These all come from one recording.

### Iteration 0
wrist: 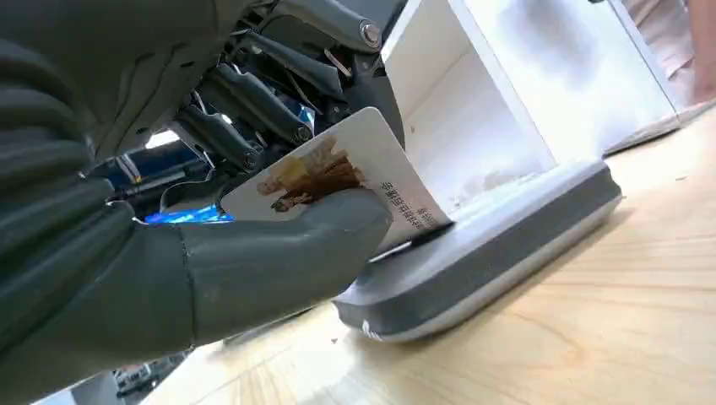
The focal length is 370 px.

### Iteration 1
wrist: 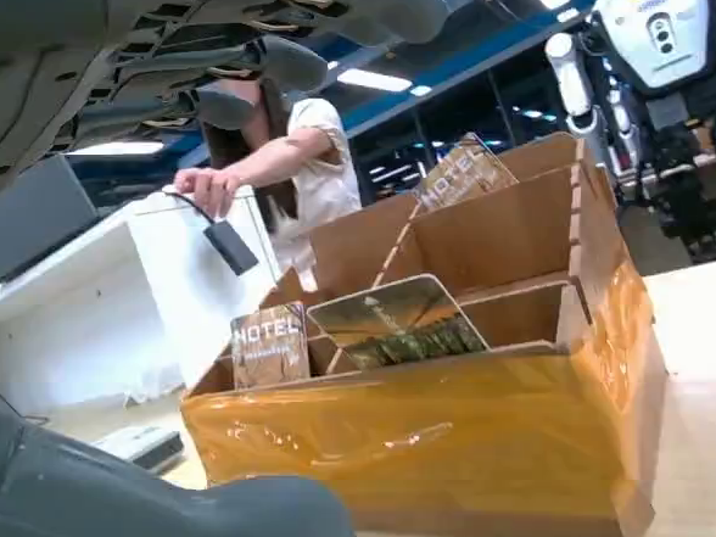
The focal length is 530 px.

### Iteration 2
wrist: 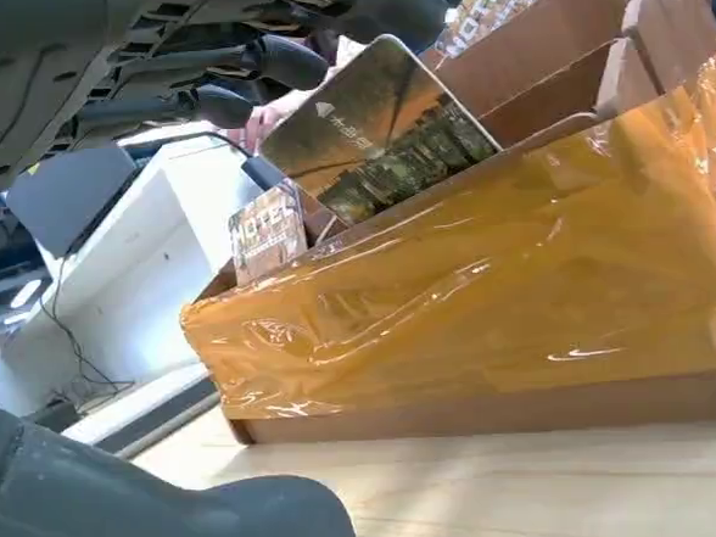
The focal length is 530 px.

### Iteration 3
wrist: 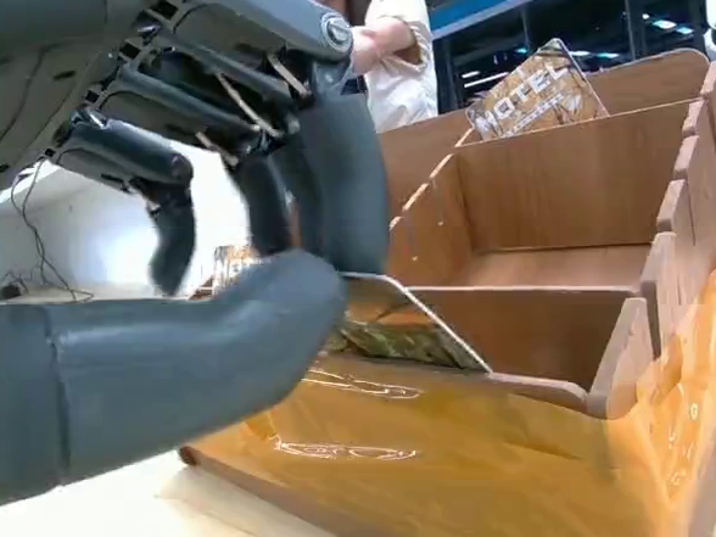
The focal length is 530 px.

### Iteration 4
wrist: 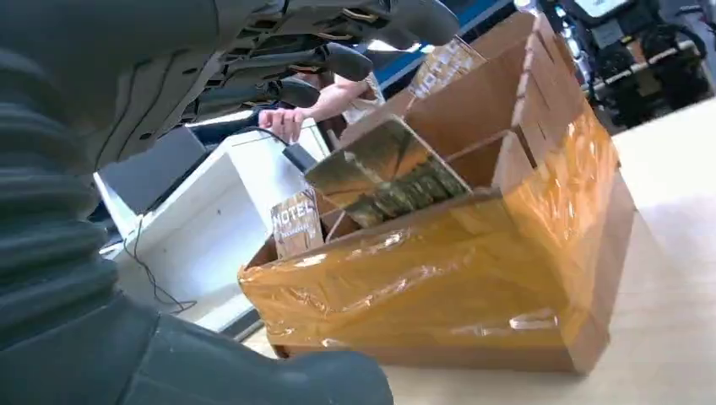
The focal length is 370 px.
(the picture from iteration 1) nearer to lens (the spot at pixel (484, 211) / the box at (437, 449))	The box at (437, 449).
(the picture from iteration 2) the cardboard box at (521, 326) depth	5.2 inches.
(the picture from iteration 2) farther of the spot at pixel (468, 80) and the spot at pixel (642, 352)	The spot at pixel (468, 80).
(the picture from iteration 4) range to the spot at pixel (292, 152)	23.0 inches.
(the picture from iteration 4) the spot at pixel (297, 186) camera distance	24.3 inches.
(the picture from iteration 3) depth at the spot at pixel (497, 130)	10.2 inches.
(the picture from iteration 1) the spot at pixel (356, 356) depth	7.9 inches.
